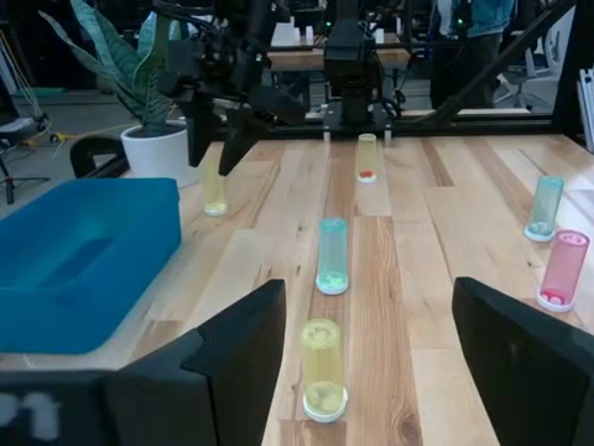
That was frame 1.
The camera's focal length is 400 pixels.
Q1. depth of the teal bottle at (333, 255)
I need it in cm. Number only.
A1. 33.6

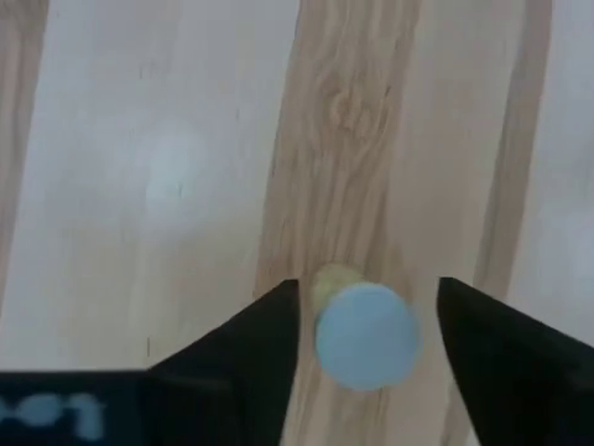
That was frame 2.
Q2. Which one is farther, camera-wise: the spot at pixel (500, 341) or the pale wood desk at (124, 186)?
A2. pale wood desk at (124, 186)

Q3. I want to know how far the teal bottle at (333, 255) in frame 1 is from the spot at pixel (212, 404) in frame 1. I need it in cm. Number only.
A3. 27.7

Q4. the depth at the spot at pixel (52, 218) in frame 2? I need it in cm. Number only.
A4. 15.8

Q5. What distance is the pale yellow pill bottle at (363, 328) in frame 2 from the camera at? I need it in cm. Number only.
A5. 10.2

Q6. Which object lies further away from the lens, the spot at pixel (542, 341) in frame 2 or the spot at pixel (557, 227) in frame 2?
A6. spot at pixel (557, 227) in frame 2

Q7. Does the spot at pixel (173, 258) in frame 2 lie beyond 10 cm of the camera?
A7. Yep.

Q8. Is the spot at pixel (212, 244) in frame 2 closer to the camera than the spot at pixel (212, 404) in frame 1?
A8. Nope.

